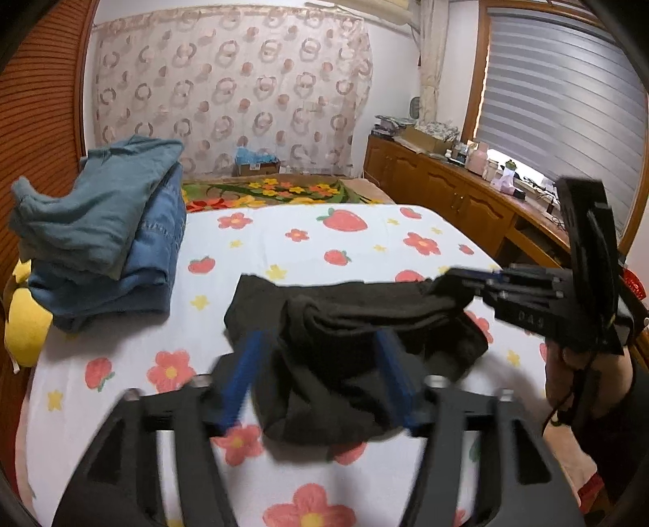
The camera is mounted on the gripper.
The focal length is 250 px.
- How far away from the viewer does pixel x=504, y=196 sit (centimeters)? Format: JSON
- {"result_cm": 111.1}
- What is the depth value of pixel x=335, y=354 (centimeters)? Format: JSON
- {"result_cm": 14.3}
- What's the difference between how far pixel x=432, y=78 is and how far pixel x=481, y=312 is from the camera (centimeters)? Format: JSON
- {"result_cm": 130.5}
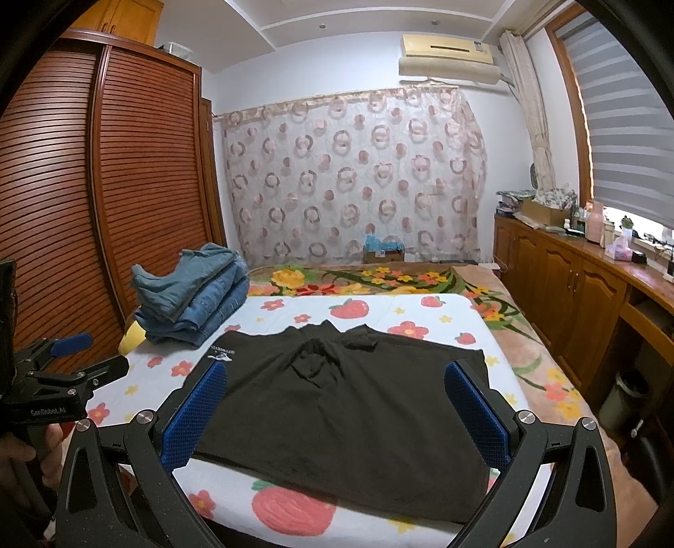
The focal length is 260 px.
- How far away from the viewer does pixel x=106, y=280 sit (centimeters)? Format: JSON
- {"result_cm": 66.2}
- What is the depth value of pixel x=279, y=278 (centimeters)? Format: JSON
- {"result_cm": 136.3}
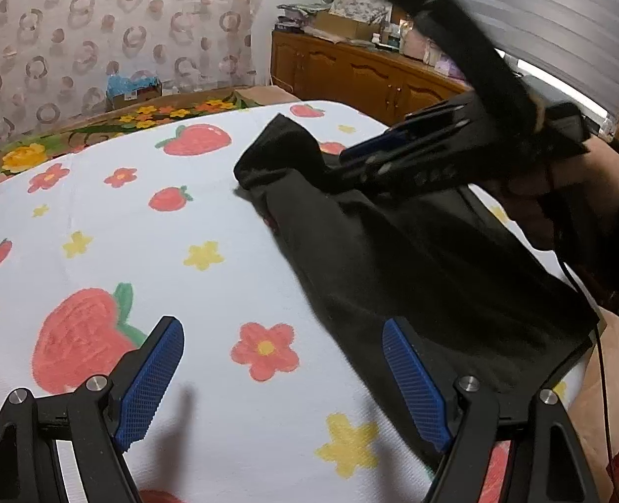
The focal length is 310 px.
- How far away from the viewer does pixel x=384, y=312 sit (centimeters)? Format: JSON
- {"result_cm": 16.4}
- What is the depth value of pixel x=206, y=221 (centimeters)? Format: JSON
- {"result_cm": 21.3}
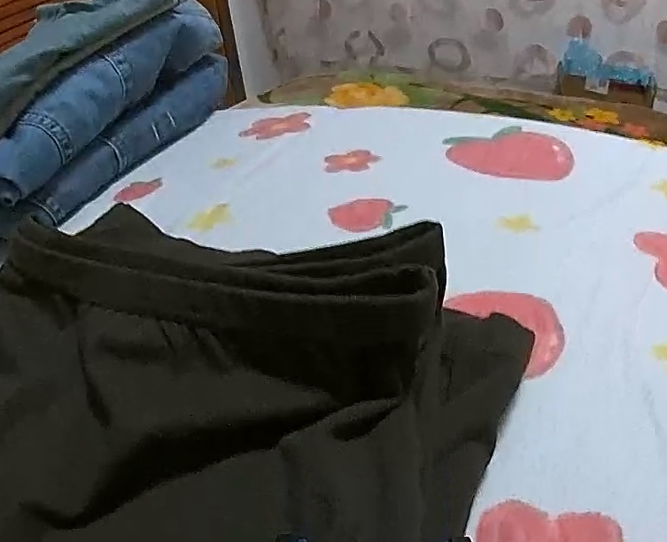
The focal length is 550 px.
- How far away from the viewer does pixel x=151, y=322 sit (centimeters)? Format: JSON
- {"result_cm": 18.1}
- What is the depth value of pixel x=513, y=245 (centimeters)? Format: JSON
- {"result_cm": 27.0}
